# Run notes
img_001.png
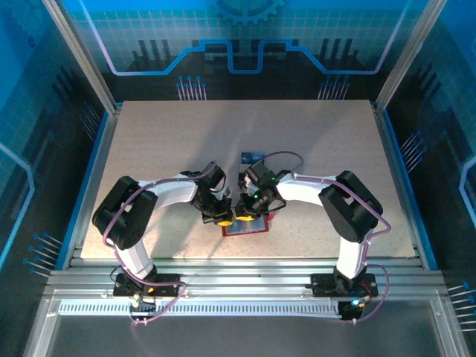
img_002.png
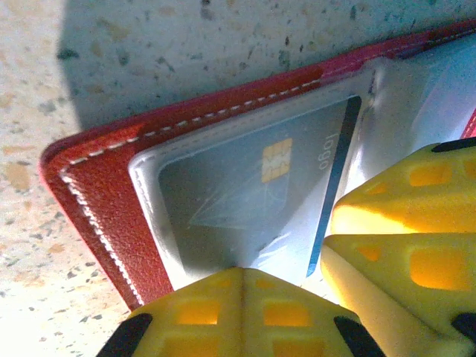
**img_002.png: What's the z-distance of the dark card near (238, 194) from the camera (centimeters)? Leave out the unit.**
7.2

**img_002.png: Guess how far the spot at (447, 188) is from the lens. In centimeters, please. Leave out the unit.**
7.5

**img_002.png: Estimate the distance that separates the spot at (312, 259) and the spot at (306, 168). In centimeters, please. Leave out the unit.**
5.3

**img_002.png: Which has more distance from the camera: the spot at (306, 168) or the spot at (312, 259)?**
spot at (312, 259)

